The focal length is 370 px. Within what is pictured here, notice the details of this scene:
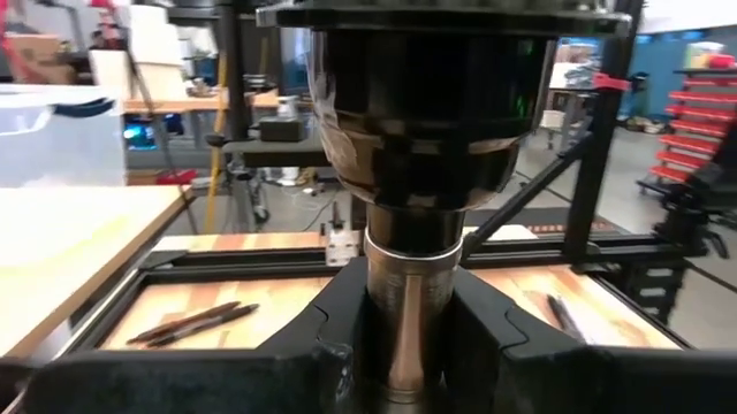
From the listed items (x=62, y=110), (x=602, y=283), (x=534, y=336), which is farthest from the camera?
(x=62, y=110)

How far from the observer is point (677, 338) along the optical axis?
42.9 cm

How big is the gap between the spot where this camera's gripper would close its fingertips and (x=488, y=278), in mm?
430

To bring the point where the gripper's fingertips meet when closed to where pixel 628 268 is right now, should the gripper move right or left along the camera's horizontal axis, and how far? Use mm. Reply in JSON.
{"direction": "right", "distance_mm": 368}

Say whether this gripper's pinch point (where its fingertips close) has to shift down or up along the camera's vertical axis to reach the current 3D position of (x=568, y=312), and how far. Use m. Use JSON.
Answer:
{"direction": "down", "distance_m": 0.104}

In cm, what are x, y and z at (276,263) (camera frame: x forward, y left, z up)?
(48.7, 12.4, -6.9)

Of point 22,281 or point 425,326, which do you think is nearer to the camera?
point 425,326

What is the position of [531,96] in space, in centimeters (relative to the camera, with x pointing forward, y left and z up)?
(6.1, -2.6, 1.9)

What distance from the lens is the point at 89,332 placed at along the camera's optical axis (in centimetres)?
35.8

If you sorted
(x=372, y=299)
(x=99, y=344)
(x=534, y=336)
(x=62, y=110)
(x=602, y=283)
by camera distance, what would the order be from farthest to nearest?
(x=62, y=110), (x=602, y=283), (x=99, y=344), (x=372, y=299), (x=534, y=336)

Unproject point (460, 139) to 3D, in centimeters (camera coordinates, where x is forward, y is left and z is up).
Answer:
(6.0, -1.4, 1.2)

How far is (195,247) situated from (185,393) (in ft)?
1.740

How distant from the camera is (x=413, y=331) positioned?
0.079 meters

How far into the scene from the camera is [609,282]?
1.777ft

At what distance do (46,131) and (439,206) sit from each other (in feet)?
2.623

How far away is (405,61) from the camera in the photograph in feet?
0.184

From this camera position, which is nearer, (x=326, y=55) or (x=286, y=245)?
(x=326, y=55)

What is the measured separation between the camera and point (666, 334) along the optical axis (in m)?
0.437

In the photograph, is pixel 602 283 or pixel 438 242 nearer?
pixel 438 242

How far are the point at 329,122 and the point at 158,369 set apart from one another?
4.6 cm

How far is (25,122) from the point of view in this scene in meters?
0.587

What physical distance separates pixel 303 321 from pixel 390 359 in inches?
1.01

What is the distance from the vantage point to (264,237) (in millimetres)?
556

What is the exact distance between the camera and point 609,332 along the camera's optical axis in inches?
16.87

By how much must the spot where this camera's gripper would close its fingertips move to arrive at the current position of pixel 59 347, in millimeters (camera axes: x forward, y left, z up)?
(229, 297, -107)

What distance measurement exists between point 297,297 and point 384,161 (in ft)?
1.310

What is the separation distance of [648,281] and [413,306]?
62.2 centimetres
